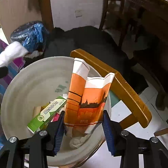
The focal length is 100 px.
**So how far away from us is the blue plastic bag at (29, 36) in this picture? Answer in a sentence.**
In camera coordinates, the blue plastic bag at (29, 36) has a depth of 31.1 inches.

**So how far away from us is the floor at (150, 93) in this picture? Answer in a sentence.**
In camera coordinates, the floor at (150, 93) has a depth of 33.7 inches.

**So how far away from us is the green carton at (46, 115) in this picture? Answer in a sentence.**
In camera coordinates, the green carton at (46, 115) has a depth of 12.1 inches.

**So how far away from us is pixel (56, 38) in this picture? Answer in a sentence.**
In camera coordinates, pixel (56, 38) has a depth of 37.0 inches.

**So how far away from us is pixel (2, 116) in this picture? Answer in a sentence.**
In camera coordinates, pixel (2, 116) has a depth of 6.8 inches.

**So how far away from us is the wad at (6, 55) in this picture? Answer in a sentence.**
In camera coordinates, the wad at (6, 55) has a depth of 5.0 inches.

